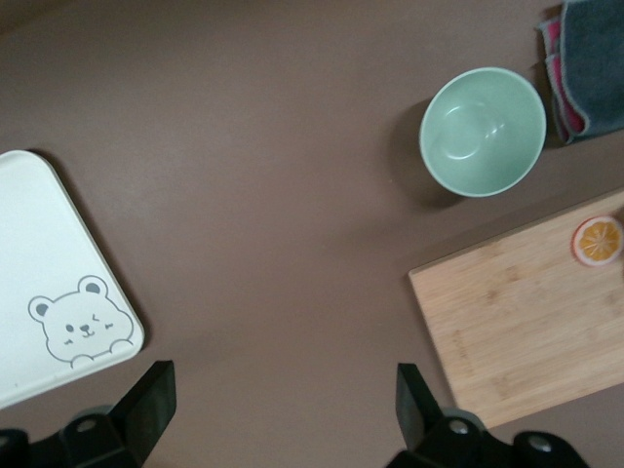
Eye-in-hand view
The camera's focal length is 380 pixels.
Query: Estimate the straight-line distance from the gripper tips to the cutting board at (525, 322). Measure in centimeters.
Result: 38.7 cm
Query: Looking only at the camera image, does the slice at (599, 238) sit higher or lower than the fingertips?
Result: higher
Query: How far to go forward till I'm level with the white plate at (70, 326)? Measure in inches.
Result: 11.4 in
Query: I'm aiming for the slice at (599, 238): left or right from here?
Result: right
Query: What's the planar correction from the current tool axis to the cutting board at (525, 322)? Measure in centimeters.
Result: 26.4 cm right, then 7.6 cm down
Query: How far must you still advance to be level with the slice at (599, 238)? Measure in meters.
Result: 0.256 m
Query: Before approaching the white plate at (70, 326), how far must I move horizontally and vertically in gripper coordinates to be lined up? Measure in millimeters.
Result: 286 mm left, then 86 mm down
